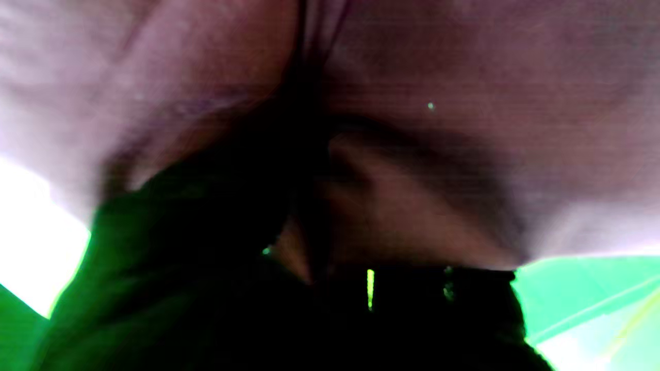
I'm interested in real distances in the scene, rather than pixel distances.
The point at (658, 287) and the point at (558, 329) sit about 18cm from each other.
Judging by eye, the point at (587, 302) is 51cm from the camera.
In camera coordinates, the point at (590, 338) has a depth of 51cm.
In camera coordinates, the point at (561, 329) has a depth of 52cm.
The point at (658, 287) has a depth from the camera of 49cm.
